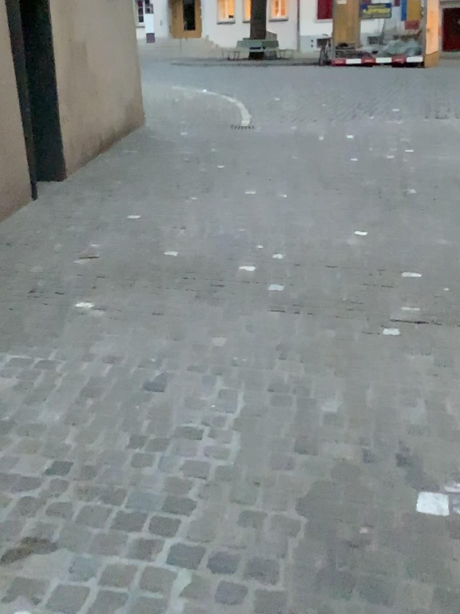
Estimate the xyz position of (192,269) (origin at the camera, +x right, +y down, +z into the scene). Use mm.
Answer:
(-223, -223, 4685)

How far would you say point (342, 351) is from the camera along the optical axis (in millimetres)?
3522

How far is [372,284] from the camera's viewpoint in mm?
4459

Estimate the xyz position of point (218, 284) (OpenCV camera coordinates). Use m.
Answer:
(-0.06, -0.13, 4.43)

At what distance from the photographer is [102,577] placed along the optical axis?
206 cm

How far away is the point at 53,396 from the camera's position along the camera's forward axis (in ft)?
10.0

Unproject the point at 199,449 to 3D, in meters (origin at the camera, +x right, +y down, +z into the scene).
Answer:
(-0.10, 0.48, 2.69)

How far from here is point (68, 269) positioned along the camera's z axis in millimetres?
4691

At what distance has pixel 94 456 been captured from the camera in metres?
2.63

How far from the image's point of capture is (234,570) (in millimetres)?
2108

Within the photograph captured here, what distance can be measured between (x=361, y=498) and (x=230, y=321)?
1570 millimetres

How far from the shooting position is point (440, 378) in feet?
10.7

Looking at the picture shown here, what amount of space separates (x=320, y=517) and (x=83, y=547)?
2.22ft

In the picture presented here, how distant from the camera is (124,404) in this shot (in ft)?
9.88
